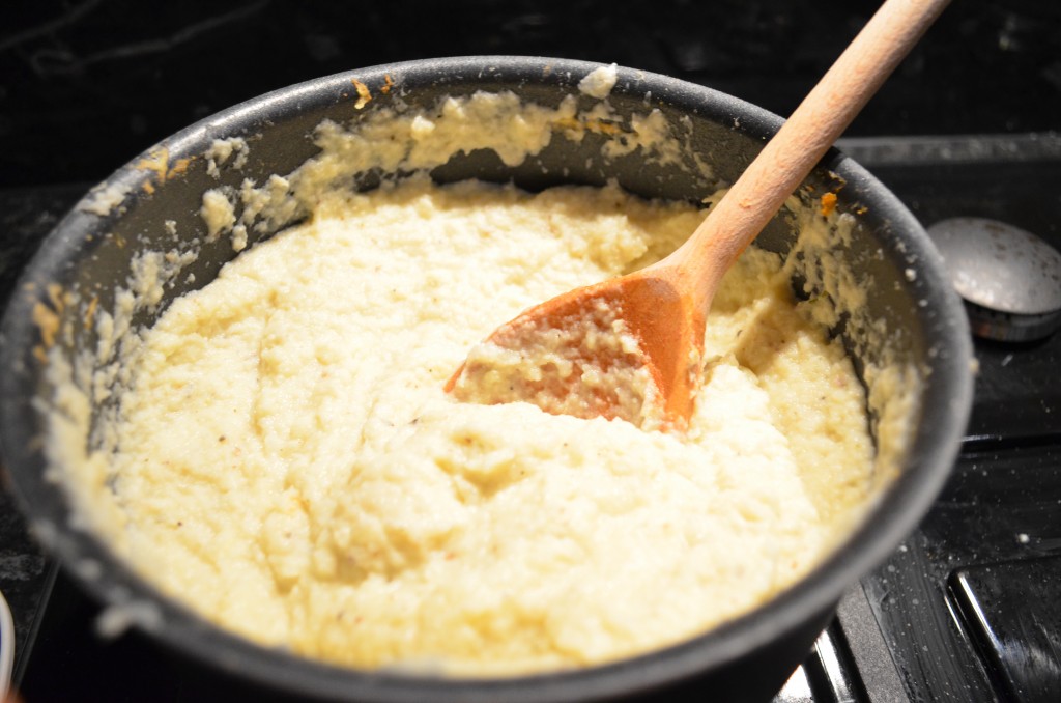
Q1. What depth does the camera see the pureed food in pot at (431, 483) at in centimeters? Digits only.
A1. 26.3

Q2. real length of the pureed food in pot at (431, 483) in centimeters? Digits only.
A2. 20.5

